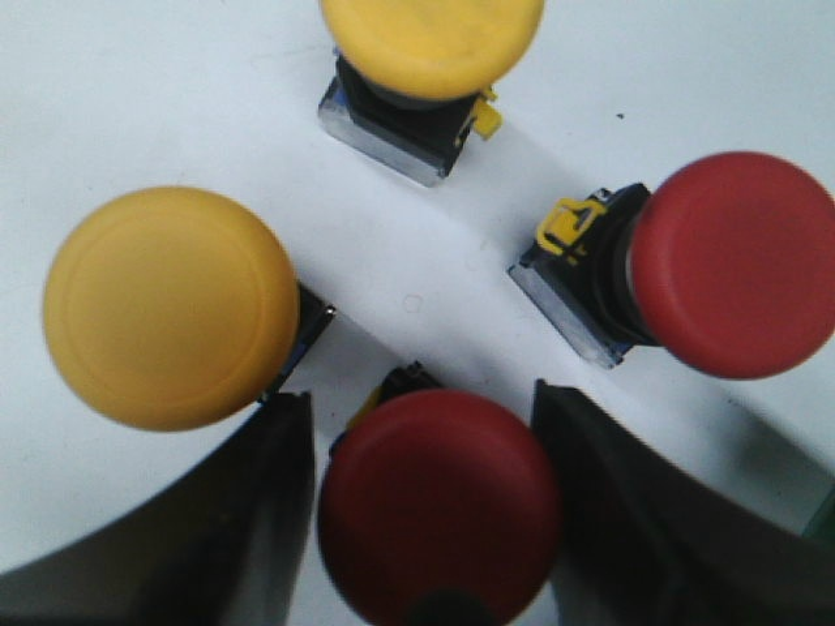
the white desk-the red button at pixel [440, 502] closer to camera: The red button.
